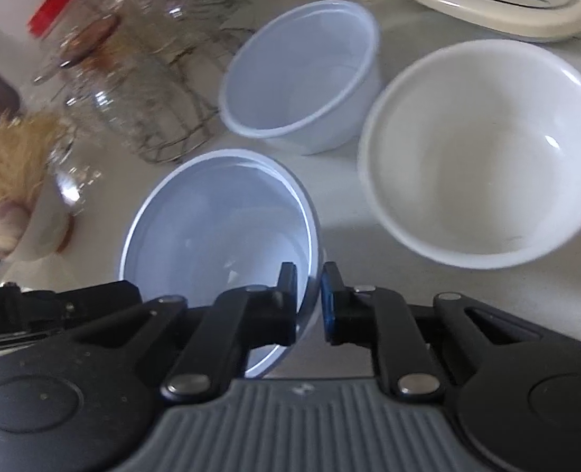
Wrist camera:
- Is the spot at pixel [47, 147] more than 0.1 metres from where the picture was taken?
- Yes.
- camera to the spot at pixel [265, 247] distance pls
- 18.3 centimetres.
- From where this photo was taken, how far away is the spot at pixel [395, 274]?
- 20.1 centimetres.
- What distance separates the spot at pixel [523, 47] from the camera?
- 15.1 centimetres.
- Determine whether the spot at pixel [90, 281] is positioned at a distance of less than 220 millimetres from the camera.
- No.
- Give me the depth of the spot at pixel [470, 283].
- 17.8 centimetres.
